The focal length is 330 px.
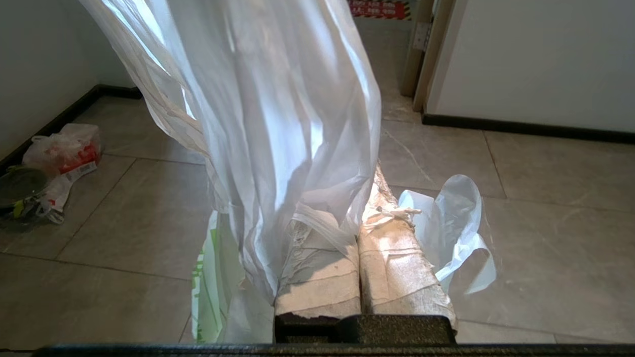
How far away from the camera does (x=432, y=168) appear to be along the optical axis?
1098mm

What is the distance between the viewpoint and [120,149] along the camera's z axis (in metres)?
1.139

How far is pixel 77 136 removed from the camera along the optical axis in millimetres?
1032

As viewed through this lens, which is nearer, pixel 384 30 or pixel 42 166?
pixel 42 166

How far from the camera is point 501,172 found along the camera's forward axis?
1.086 meters

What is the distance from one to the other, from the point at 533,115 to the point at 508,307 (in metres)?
0.769

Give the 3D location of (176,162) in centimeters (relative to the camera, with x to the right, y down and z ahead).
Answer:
(-47.4, -5.2, 109.7)

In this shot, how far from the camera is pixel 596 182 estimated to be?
1065mm

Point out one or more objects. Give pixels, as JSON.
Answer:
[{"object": "trash bag", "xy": [275, 121]}]

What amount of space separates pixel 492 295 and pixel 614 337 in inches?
9.59

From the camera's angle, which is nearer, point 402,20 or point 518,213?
point 518,213

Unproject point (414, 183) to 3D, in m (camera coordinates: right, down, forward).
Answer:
(0.308, 0.015, 1.043)

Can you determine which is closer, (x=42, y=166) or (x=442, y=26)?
(x=42, y=166)

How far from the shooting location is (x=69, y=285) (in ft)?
2.556

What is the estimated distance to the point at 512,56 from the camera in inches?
41.88

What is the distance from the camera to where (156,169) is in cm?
107.0

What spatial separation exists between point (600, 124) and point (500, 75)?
1.444ft

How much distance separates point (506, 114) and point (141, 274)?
1.290 metres
